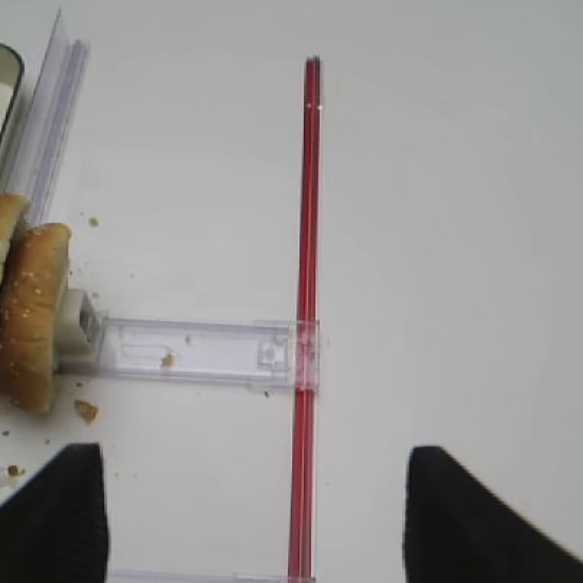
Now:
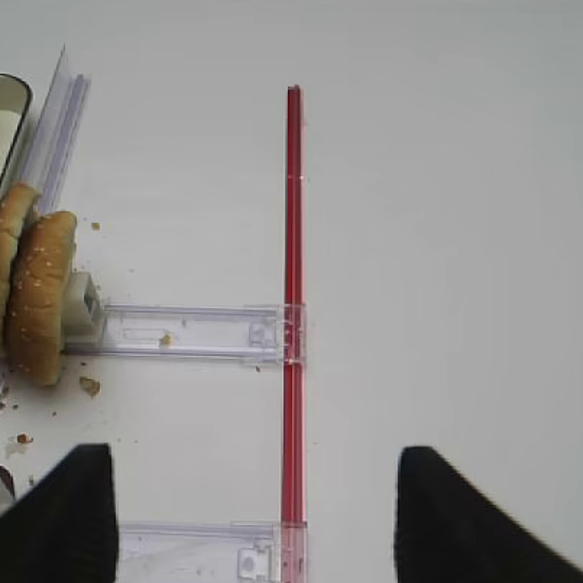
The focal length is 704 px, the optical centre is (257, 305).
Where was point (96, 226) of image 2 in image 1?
[93, 222]
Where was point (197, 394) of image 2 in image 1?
[201, 423]
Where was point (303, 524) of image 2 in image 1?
[311, 580]
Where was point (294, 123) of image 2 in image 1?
[314, 103]
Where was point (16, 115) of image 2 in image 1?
[8, 87]
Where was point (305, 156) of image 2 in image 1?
[326, 144]
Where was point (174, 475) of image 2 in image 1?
[174, 516]
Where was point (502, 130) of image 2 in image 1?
[545, 116]
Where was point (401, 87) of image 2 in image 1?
[434, 61]
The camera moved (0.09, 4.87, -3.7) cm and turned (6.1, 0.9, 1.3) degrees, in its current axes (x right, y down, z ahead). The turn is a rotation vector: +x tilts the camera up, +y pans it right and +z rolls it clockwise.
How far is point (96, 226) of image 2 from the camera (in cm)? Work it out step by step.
Same point in image 1: (93, 222)
Lens distortion: small
Corrected for the turn = (93, 222) rotated by (-6.1, -0.9, -1.3) degrees = (81, 301)
Parallax in y = 301 - 226 = 75 px
Pixels from centre = 301 - 305 = -4 px
Depth = (focal length · move down - pixels from centre · move ahead) / parallax = (704 · 4.87 - (-4) · (-3.7)) / 75 = (3428.48 - 14.8) / 75 = 3413.68 / 75 = 45.5 cm
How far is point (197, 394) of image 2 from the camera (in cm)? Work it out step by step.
Same point in image 1: (201, 423)
Lens distortion: small
Corrected for the turn = (201, 423) rotated by (-6.1, -0.9, -1.3) degrees = (192, 503)
Parallax in y = 503 - 394 = 109 px
Pixels from centre = 503 - 305 = 198 px
Depth = (focal length · move down - pixels from centre · move ahead) / parallax = (704 · 4.87 - 198 · (-3.7)) / 109 = (3428.48 - (-732.6)) / 109 = 4161.08 / 109 = 38.2 cm
